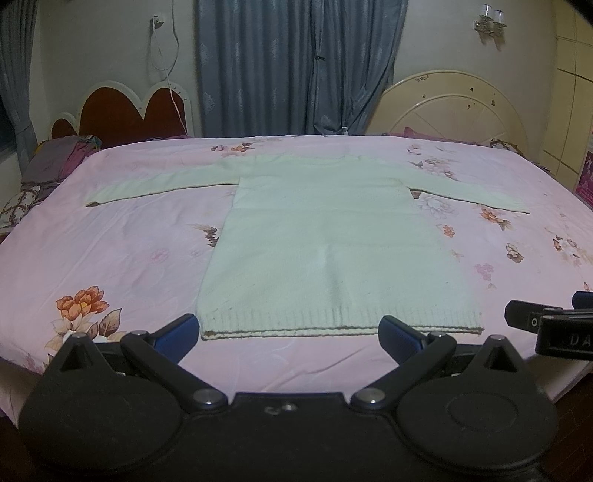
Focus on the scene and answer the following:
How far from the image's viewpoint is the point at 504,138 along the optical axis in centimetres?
178.0

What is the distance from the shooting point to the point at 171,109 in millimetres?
1696

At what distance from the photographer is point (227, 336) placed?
0.28 m

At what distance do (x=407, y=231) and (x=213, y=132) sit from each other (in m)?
1.77

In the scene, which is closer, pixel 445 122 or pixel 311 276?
pixel 311 276

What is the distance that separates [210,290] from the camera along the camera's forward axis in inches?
13.04

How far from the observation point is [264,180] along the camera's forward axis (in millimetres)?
589

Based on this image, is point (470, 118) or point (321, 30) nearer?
point (321, 30)

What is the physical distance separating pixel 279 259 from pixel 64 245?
416mm

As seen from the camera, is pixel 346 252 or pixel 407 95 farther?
pixel 407 95

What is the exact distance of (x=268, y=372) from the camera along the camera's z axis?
0.25 meters

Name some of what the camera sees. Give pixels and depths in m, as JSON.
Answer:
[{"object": "pale cream knitted sweater", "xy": [326, 237], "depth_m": 0.423}, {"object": "red heart-shaped headboard", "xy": [126, 111], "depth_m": 1.649}, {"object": "pink floral bedsheet", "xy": [130, 256], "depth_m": 0.385}, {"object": "cream round headboard", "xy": [456, 108], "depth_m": 1.687}]

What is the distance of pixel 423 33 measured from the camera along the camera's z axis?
137.5cm

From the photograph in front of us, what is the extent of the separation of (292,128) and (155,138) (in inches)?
40.46

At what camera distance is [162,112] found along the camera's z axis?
1.70m

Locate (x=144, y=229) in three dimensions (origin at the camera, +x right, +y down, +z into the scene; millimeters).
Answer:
(-259, -40, 444)

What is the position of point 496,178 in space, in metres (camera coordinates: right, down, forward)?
(0.654, -0.233, 0.672)

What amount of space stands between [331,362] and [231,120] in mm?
1885
